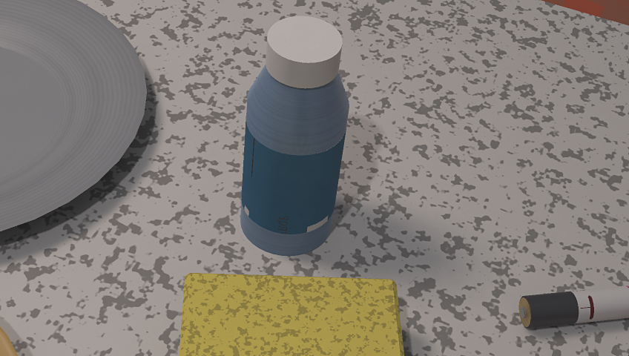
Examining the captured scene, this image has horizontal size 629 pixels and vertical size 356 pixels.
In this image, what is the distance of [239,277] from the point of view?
0.426m

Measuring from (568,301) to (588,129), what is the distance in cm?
13.5

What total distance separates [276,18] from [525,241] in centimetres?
20.2

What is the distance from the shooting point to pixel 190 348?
0.400 m

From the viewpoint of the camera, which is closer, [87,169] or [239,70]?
[87,169]

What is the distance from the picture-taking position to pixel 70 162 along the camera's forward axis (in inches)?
19.30

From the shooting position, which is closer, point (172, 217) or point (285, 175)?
point (285, 175)

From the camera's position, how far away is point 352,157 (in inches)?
20.74

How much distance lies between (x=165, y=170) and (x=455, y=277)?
0.487ft

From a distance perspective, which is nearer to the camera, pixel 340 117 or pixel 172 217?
pixel 340 117

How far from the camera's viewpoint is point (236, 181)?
0.508m

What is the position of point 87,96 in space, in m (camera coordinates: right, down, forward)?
(-0.114, -0.041, 0.528)

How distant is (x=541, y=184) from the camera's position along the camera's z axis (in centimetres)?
52.5

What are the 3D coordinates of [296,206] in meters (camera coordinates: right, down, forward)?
(-0.008, 0.012, 0.454)

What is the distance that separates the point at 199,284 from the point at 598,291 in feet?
0.577

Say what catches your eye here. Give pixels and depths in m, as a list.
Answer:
- bottle (294,139): 0.426 m

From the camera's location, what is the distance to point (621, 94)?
1.907ft

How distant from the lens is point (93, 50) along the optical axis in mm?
548
